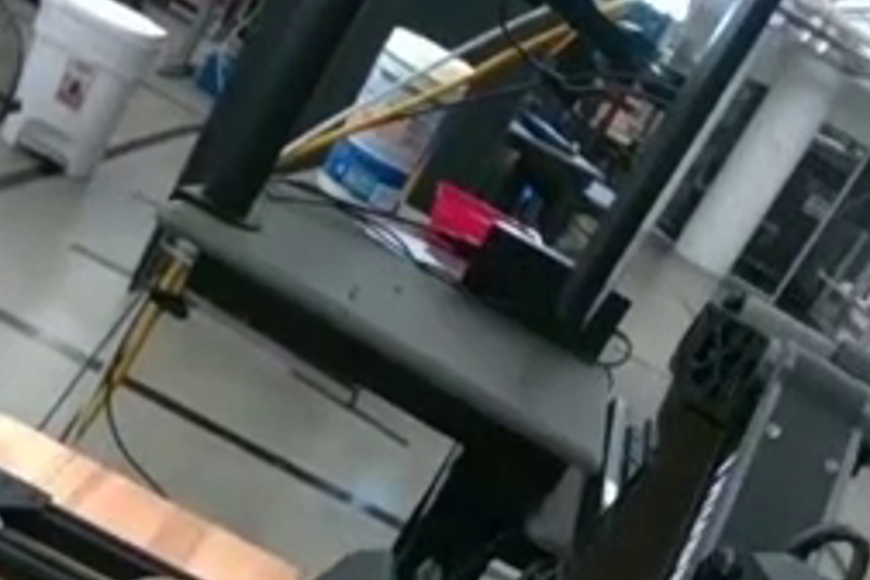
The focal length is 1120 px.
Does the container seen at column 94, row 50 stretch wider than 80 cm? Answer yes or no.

no

